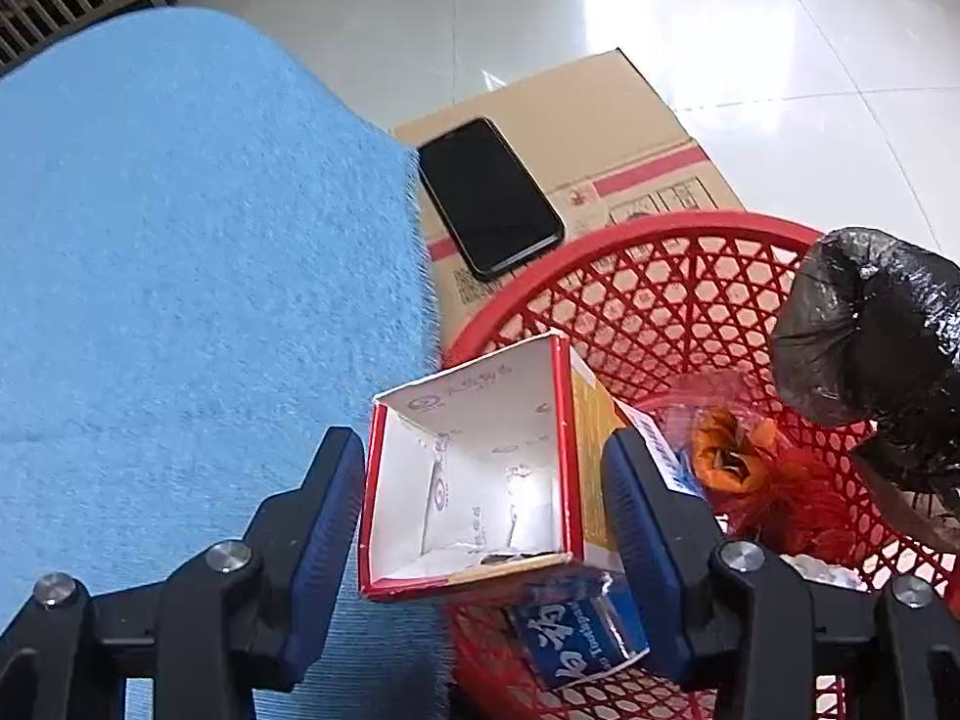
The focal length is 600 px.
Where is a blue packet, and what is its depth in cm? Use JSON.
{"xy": [576, 636], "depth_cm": 20.1}
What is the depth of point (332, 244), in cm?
23.8
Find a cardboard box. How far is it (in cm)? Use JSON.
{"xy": [625, 127], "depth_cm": 46.0}
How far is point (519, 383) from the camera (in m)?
0.12
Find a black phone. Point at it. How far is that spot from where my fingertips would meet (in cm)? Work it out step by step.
Where the fingertips would meet: at (474, 446), depth: about 13.1 cm
Black phone: at (488, 196), depth: about 44.4 cm
Ahead = object depth - fingertip depth = 44.4 - 13.1 = 31.3 cm
Right of the fingertips: about 1.0 cm
Down from the fingertips: about -10.4 cm
Total distance = sqrt(ahead^2 + right^2 + down^2) = sqrt(31.3^2 + 1.0^2 + (-10.4)^2) = 33.0 cm
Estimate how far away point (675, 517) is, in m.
0.09
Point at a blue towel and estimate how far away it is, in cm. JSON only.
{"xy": [116, 323], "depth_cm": 24.9}
